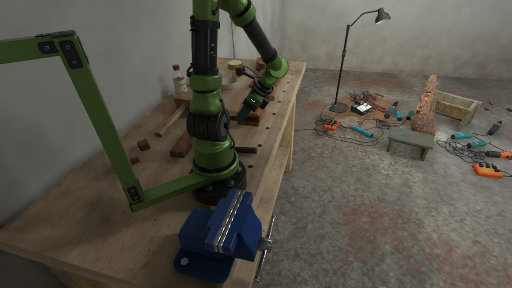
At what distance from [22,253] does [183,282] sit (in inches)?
17.25

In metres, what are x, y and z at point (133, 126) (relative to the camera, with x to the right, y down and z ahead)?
(-0.513, -0.073, 1.063)

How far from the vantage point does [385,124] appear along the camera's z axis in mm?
2625

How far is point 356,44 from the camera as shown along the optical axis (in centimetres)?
370.4

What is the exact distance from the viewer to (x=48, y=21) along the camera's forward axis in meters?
0.71

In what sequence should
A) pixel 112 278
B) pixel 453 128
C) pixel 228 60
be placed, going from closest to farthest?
pixel 112 278 < pixel 228 60 < pixel 453 128

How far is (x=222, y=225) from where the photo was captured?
0.50 metres

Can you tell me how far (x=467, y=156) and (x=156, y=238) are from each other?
259.4cm

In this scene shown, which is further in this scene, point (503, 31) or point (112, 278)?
point (503, 31)

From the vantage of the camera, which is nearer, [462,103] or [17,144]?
[17,144]

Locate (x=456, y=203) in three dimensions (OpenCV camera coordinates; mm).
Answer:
(1407, 417, 1781)

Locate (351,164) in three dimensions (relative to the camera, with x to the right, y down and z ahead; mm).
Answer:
(809, 174, 2151)

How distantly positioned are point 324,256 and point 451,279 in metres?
0.67

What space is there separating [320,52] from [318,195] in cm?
275.0

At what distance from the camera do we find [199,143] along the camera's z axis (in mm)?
637

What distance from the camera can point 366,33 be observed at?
3.59m

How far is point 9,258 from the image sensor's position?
69.6cm

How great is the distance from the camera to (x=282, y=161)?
1831 mm

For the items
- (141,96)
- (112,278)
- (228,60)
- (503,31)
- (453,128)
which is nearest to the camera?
(112,278)

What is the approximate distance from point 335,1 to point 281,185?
2860 mm

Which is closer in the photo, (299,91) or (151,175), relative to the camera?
(151,175)

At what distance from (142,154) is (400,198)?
175.8cm

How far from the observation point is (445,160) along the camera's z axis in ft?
7.07
